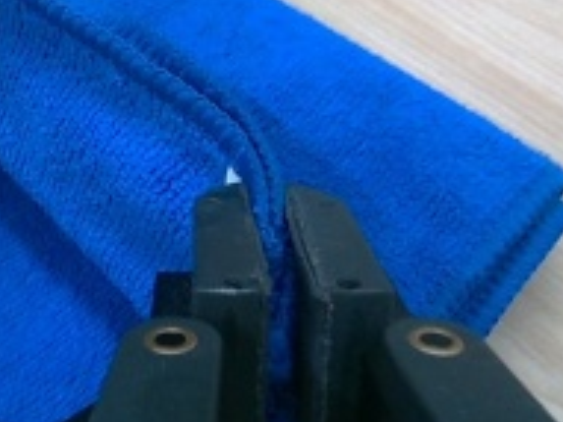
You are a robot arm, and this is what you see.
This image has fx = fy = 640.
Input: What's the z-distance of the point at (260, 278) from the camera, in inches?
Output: 3.0 inches.
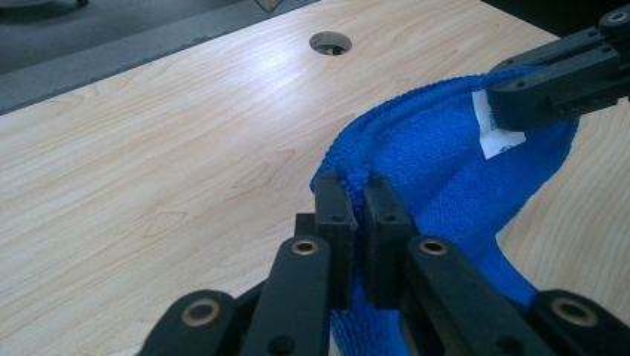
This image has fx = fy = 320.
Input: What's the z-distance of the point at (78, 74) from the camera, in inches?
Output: 47.0 inches.
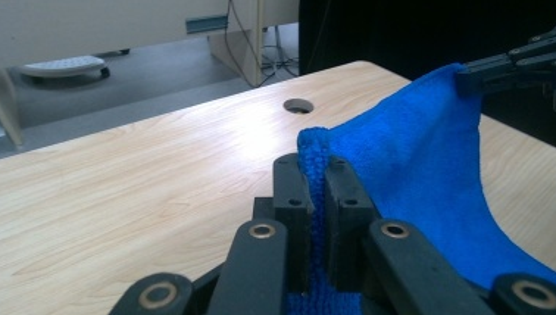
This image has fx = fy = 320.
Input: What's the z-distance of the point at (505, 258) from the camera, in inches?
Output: 11.0 inches.
